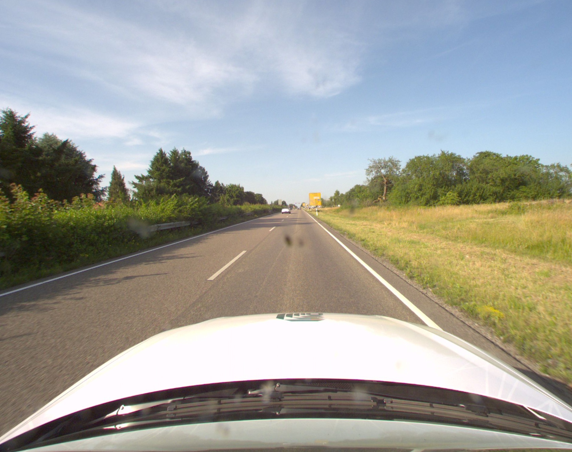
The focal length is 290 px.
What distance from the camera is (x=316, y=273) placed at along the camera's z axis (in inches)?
257

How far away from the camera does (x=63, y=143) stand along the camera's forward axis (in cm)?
3756

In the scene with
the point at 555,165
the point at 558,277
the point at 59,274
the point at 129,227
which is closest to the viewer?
the point at 558,277

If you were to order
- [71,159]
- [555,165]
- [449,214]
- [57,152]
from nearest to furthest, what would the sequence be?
1. [449,214]
2. [57,152]
3. [71,159]
4. [555,165]

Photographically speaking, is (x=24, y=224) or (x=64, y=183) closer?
(x=24, y=224)

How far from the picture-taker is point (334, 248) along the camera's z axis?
1003 centimetres

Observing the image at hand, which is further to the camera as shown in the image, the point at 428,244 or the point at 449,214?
the point at 449,214

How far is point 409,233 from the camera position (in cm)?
1484

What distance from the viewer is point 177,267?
756 centimetres

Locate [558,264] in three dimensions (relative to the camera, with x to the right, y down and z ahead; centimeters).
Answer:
(644, 90, 659)

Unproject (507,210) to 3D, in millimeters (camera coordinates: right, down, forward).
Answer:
(18019, -1221, 22469)

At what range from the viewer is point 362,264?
7.30 m

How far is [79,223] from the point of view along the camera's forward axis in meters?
8.93

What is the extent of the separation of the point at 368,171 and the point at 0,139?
55268mm

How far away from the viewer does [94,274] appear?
7.07 meters

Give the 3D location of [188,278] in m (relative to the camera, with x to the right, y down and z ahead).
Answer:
(-2.12, 1.11, 6.42)

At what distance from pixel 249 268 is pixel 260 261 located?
1002 mm

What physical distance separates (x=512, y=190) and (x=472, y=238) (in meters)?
40.9

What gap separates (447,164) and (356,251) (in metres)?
36.8

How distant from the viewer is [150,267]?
7.59 metres

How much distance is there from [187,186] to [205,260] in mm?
54430

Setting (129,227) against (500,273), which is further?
(129,227)

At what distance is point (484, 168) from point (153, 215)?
5081 centimetres
